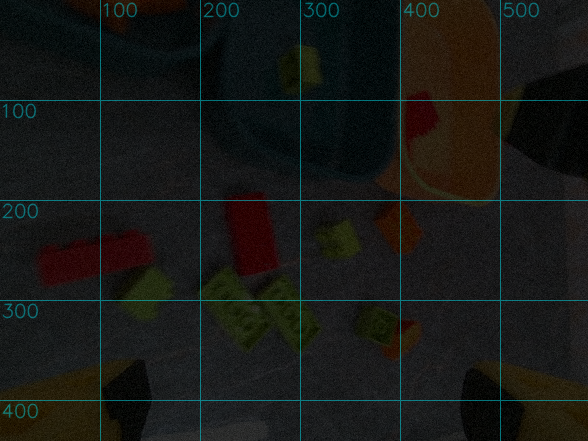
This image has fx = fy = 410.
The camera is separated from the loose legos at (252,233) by 12.7 inches.
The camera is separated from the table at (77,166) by 10.9 inches.
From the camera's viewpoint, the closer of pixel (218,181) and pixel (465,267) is pixel (218,181).
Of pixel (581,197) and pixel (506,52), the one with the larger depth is pixel (581,197).
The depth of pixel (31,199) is 10.2 inches.
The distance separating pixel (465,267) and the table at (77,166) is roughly 17.2 inches.
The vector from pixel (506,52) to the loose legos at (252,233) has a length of 20.7 inches.
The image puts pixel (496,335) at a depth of 20.8 inches.
